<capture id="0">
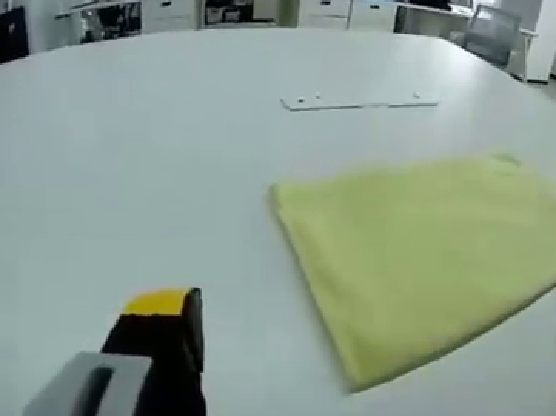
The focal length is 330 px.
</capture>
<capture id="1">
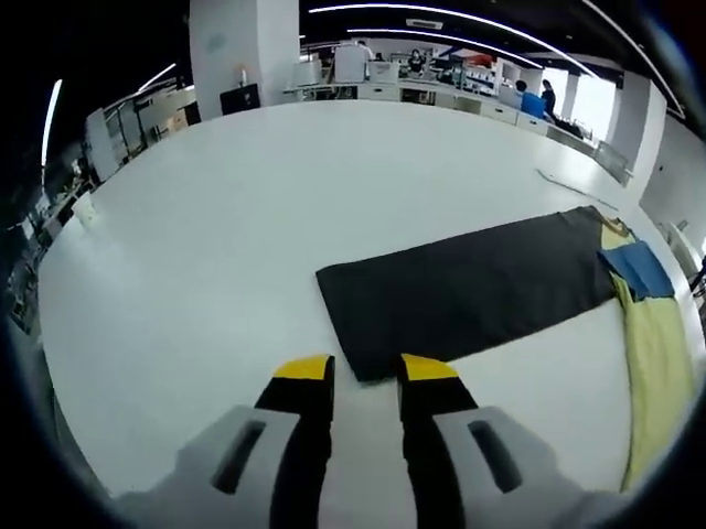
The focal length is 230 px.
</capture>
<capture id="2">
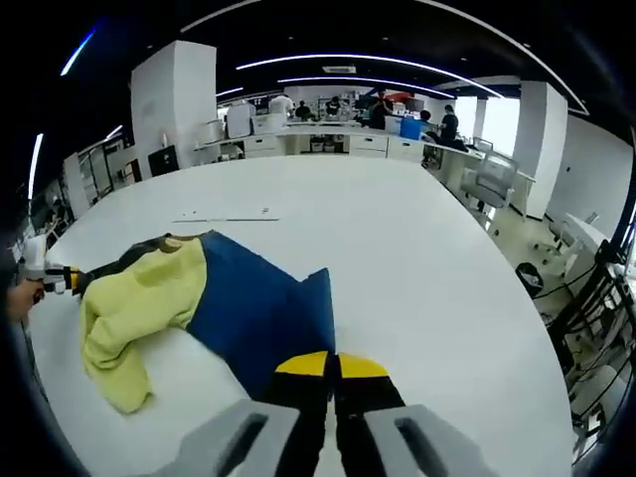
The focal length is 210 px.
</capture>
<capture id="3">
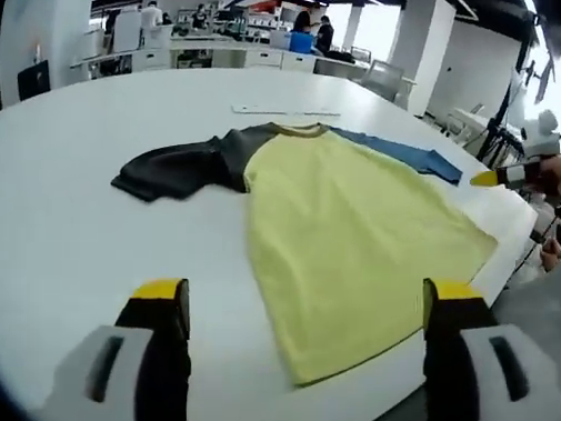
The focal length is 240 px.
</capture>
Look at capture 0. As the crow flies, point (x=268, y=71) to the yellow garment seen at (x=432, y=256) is 50.5 cm.
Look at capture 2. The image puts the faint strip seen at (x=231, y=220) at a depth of 40.1 cm.
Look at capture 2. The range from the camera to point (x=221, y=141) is 189.4 cm.
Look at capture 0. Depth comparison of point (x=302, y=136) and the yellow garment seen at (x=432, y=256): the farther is point (x=302, y=136).
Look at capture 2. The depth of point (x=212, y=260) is 28.5 cm.
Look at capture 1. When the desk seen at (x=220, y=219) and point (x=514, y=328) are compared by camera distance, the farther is the desk seen at (x=220, y=219).
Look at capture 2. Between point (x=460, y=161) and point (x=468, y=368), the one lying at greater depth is point (x=460, y=161).
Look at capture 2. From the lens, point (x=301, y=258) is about 30.2 cm away.
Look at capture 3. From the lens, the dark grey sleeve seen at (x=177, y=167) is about 29.3 cm away.
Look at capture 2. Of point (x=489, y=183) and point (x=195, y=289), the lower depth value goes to point (x=195, y=289).
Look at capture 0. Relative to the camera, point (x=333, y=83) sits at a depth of 58.2 cm.
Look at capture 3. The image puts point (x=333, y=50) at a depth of 240.6 cm.
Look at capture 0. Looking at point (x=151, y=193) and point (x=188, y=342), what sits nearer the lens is point (x=188, y=342).
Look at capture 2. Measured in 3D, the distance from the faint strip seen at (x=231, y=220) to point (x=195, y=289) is 20.1 cm.
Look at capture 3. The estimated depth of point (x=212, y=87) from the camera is 65.1 cm.
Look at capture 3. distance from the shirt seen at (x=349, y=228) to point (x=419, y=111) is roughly 480.1 cm
